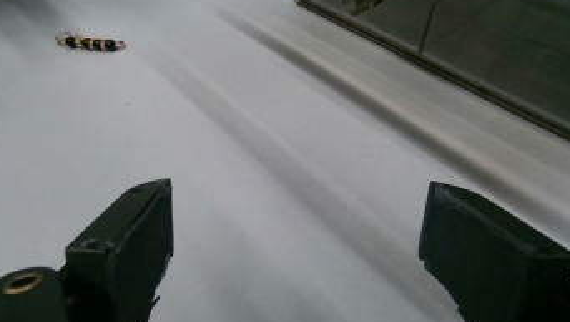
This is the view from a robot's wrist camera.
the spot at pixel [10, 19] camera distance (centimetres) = 28.5
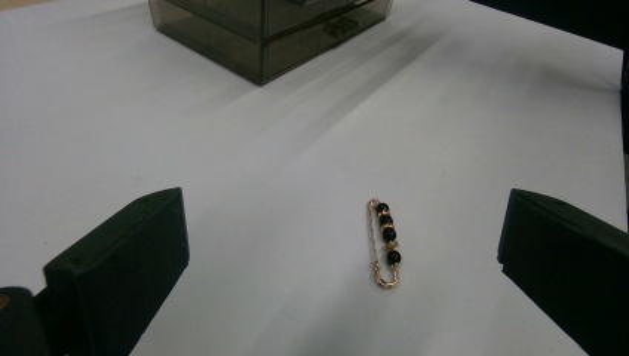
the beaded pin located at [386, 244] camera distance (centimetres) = 17.7
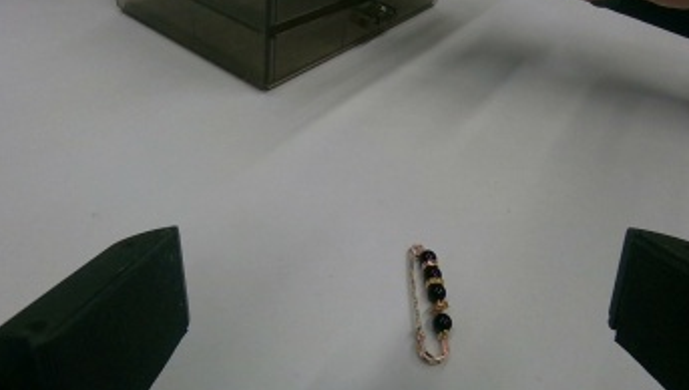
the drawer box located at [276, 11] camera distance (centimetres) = 23.6
